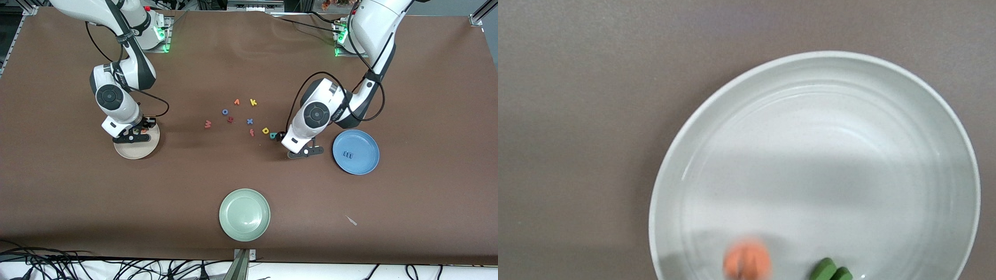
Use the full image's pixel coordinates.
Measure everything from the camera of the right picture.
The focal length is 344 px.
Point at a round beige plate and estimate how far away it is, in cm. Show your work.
Position in the image: (914, 137)
Opposite edges: (650, 247), (977, 164)
Apparent span = √((977 − 650)² + (247 − 164)²) = 337 px
True span ≈ 19.4 cm
Distance = focal length × true span / apparent span = 344 × 19.4 / 337 = 19.8 cm
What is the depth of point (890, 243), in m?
0.231
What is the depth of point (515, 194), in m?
0.195
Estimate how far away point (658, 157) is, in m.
0.201
